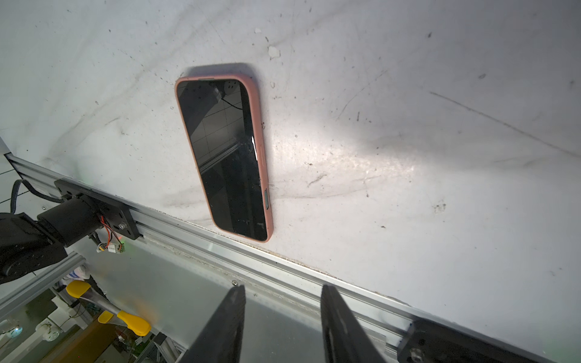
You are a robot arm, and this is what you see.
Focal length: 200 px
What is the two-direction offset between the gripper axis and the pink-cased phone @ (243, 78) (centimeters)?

2.9 cm to the left, 8.4 cm up

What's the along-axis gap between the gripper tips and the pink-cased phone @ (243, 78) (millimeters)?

roughly 90 mm

